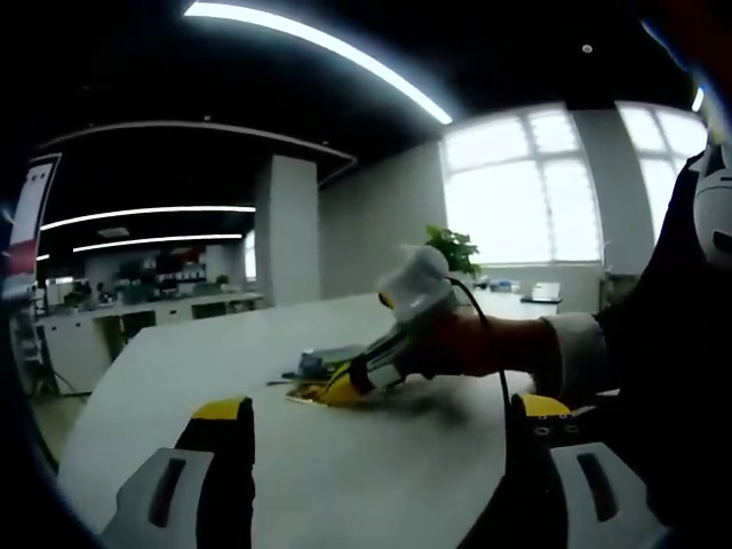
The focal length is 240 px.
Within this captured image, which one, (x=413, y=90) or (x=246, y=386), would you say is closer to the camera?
(x=246, y=386)

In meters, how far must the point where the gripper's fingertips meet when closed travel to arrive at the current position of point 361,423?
0.13

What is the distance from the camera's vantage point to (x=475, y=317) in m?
0.24

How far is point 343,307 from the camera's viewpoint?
105.8cm

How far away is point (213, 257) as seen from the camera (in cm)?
443.4

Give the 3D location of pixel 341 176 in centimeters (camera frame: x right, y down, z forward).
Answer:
(-61.1, -189.4, 376.7)

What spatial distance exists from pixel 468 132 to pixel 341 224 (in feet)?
7.88

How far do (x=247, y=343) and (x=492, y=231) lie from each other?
100.14 inches

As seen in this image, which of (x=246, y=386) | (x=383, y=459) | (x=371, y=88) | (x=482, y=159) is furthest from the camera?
(x=482, y=159)

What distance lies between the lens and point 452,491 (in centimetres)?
11.8

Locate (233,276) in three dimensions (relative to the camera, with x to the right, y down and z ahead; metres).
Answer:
(-3.161, -0.281, 4.681)

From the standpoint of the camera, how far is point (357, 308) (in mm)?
1004

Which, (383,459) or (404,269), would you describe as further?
(404,269)

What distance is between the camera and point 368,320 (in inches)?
29.18

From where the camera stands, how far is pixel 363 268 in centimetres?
358.2

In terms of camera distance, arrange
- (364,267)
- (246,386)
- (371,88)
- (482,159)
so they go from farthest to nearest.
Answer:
1. (364,267)
2. (482,159)
3. (371,88)
4. (246,386)

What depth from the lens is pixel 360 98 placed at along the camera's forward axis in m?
2.14

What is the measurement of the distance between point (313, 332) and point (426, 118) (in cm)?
315.1

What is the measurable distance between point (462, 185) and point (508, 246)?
0.89 meters

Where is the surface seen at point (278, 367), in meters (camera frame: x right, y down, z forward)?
(-0.168, 0.134, 0.374)

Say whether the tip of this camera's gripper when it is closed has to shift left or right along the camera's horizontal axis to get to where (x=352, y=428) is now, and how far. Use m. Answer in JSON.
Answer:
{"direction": "left", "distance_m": 0.022}

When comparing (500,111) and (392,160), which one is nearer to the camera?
(500,111)

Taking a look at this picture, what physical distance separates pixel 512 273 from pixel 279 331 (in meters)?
2.32

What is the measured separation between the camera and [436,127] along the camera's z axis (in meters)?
2.58

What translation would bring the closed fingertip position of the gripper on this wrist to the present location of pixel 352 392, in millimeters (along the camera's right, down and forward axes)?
(-25, 65, 127)

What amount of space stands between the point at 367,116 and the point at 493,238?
2.13 m

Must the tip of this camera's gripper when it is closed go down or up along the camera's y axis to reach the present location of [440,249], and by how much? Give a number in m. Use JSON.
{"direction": "up", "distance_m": 0.243}
